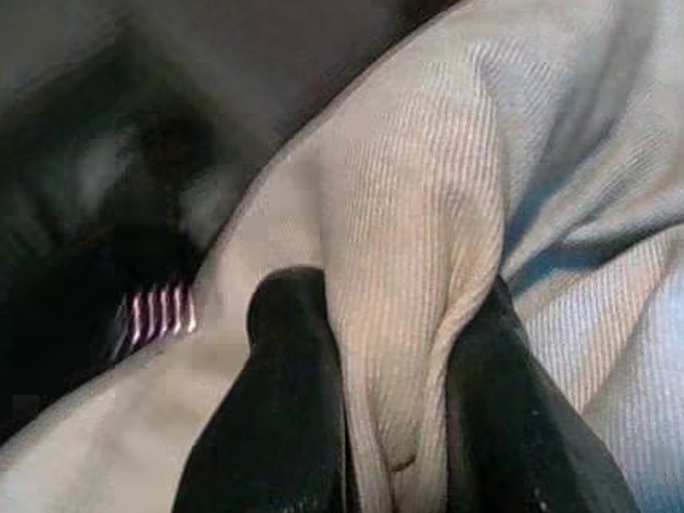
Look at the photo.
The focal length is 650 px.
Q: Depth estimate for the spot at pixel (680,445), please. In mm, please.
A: 75
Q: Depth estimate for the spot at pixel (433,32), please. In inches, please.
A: 3.9
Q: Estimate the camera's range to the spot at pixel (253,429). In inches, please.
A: 2.6
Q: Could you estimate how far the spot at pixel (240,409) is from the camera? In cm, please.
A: 6.7
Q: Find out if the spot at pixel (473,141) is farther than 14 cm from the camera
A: no
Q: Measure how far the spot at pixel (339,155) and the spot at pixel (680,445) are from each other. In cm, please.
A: 5.4
